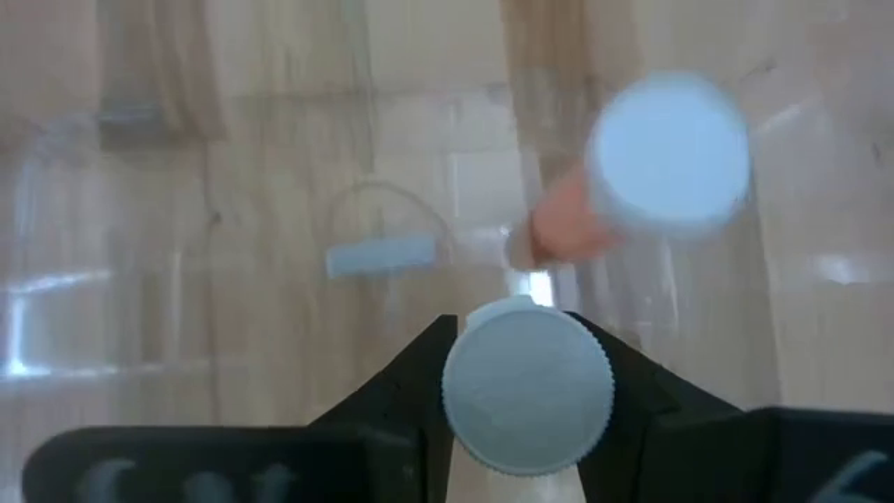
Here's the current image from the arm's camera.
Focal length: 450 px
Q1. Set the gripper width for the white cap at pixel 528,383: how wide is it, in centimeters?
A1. The white cap at pixel 528,383: about 2.5 centimeters.

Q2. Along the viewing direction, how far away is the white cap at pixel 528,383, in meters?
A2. Somewhere near 0.068 meters.

